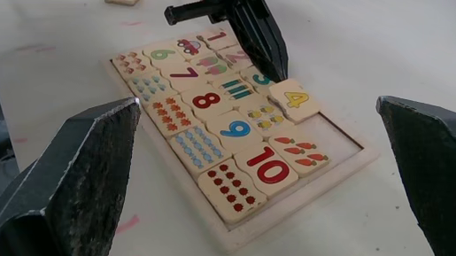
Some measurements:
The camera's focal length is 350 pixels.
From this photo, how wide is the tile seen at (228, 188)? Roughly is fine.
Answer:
3 cm
